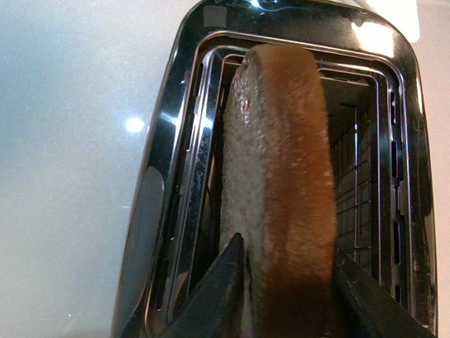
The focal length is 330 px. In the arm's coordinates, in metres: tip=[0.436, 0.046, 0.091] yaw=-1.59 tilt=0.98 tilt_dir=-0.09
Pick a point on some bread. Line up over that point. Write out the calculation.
Bread: at (280, 160)
Spot straight below the gripper: (280, 245)
Gap right in the picture ≈ -0.005 m
Gap up in the picture ≈ 0.015 m
Picture right, in the arm's axes = (cos(yaw), sin(yaw)) = (cos(-1.59), sin(-1.59)) = (-0.019, -1.000)
Picture up, in the arm's axes = (-sin(yaw), cos(yaw)) = (1.000, -0.019)
Move = gap right · picture right + gap up · picture up = -0.005 · (-0.019, -1.000) + 0.015 · (1.000, -0.019) = (0.015, 0.005) m
New position = tip + move = (0.436, 0.046) + (0.015, 0.005) = (0.451, 0.051) m
Length of the move = √(0.015² + 0.005²) = 0.016 m
Lined up before the move (within 0.02 m)? 0.016 < 0.02, so yes
